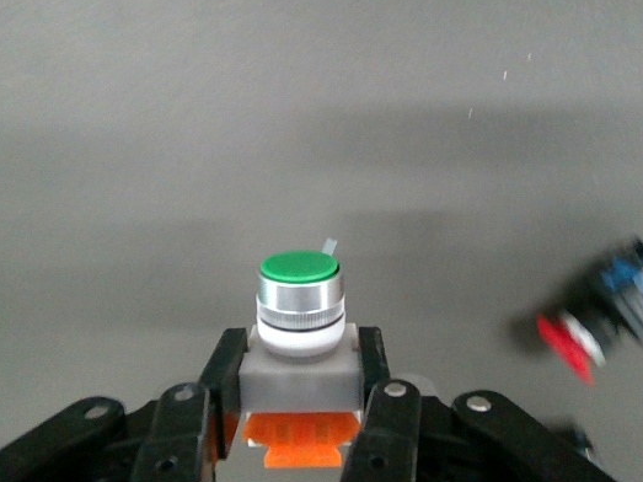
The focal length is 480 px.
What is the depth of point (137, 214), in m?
0.26
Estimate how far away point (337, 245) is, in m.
0.27
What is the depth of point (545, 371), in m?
0.30
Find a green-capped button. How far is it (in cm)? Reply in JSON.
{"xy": [298, 267], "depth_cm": 14.4}
